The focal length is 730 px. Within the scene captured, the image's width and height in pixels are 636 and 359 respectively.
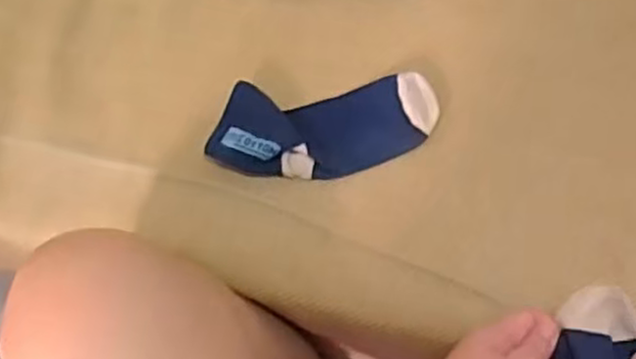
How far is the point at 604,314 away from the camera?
1.625 ft

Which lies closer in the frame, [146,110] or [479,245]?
[479,245]

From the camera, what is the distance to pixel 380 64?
0.72 meters

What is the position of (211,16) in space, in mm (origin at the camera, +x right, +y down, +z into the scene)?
(-108, -171, 773)

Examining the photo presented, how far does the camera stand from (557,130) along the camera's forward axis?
65.0 cm

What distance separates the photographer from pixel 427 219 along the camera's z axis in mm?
637

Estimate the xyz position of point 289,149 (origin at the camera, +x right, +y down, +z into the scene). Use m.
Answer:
(-0.024, -0.029, 0.681)

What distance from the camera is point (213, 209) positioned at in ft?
2.24

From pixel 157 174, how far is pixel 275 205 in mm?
122

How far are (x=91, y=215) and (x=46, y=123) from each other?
113 mm

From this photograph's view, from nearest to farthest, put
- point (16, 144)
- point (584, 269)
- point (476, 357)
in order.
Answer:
1. point (476, 357)
2. point (584, 269)
3. point (16, 144)

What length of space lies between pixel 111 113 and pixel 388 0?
0.29 m

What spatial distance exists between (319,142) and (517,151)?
0.18 meters

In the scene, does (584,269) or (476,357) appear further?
(584,269)

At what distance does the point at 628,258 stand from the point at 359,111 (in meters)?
0.27

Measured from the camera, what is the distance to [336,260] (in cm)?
64.2

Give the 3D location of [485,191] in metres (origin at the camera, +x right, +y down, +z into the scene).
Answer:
(0.150, 0.011, 0.641)

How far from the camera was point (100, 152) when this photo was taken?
731 millimetres

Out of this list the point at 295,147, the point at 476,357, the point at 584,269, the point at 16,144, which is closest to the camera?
the point at 476,357

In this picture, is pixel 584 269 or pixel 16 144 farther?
pixel 16 144

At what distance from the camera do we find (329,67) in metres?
0.73

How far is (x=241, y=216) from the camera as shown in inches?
26.47

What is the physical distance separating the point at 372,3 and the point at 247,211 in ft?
0.82
